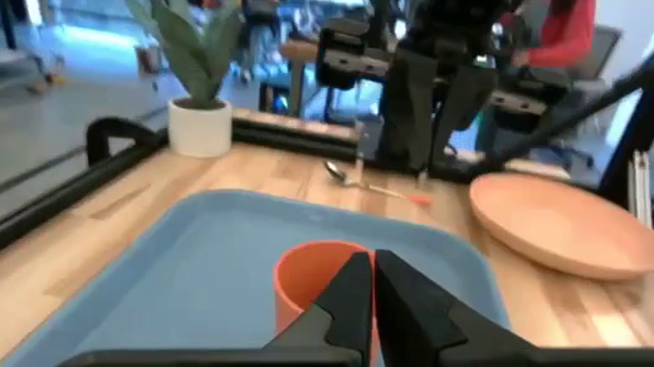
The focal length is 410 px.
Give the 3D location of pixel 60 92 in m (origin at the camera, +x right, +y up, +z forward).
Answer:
(-1.984, 0.679, 3.068)

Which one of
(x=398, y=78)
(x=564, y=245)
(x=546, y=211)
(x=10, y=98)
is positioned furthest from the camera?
(x=10, y=98)

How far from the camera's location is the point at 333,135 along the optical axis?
77.2 cm

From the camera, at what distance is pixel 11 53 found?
297.5 cm

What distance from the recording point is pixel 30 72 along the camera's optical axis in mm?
3031

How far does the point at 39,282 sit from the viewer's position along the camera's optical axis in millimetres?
351

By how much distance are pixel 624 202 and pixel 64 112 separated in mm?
3081

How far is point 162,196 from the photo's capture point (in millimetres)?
511

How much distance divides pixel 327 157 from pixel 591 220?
16.28 inches

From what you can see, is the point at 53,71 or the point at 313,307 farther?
the point at 53,71

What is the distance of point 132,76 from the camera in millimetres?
3695

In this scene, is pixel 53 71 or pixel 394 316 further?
pixel 53 71

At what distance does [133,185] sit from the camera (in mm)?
524

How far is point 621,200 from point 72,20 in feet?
15.631

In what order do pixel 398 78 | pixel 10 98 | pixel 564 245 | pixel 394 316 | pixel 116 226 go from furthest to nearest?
pixel 10 98 > pixel 564 245 > pixel 116 226 > pixel 398 78 > pixel 394 316

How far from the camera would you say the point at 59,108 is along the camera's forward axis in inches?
108.50

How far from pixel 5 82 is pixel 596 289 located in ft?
11.718

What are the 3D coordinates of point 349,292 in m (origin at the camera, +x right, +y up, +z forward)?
(0.004, -0.021, 0.078)

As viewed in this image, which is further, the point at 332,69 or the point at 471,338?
the point at 332,69

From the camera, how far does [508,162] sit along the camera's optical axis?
27.13 inches

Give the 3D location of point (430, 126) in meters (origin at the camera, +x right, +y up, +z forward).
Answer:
(0.069, 0.038, 0.272)

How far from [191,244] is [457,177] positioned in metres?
0.445

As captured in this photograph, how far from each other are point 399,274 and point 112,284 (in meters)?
0.329
